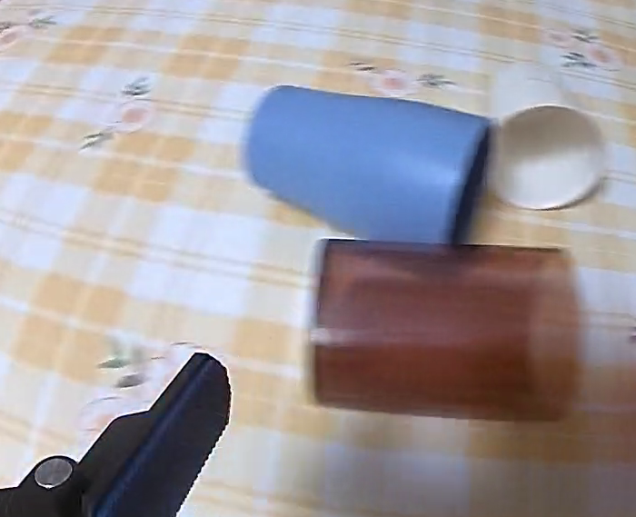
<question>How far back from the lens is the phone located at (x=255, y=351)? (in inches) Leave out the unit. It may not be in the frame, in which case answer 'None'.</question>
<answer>None</answer>
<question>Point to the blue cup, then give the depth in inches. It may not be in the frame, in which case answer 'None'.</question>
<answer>(x=364, y=161), 8.8 inches</answer>
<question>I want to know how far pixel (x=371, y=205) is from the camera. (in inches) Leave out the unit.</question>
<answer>8.9</answer>
